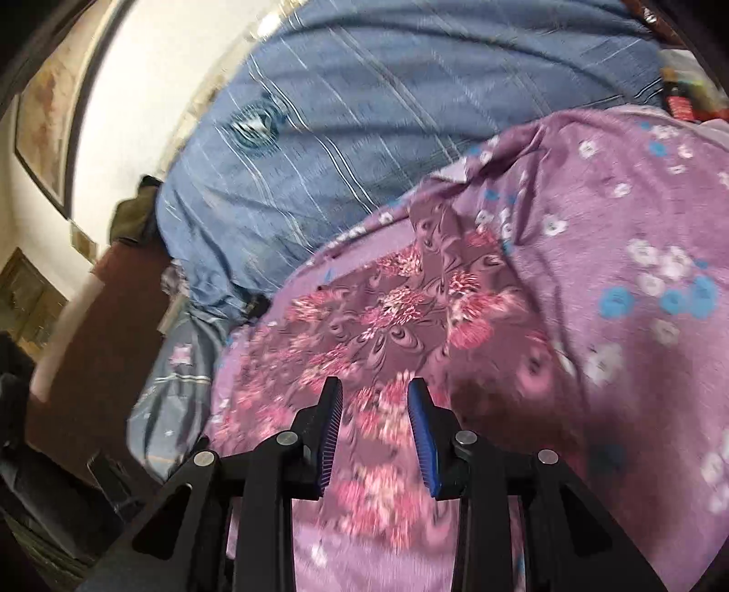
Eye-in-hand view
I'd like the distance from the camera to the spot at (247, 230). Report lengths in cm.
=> approx. 52.2 centimeters
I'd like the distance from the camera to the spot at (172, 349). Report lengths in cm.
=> approx. 60.4 centimeters
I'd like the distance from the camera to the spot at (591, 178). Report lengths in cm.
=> approx. 18.3 centimeters
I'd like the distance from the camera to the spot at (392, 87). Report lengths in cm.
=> approx. 29.7 centimeters
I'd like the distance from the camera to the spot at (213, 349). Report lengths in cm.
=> approx. 57.7 centimeters
